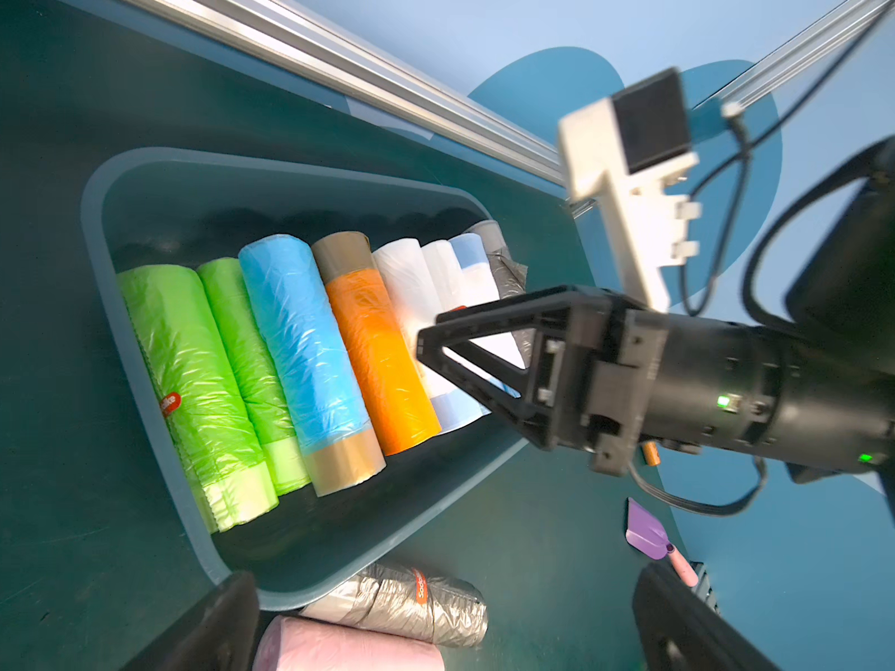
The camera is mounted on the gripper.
Please estimate the real-world length of the blue roll at pixel (287, 294), taking its longest visible dimension.
approximately 143 millimetres

With the gripper opened to 76 millimetres, will the blue roll at pixel (287, 294) fit between the fingers?
yes

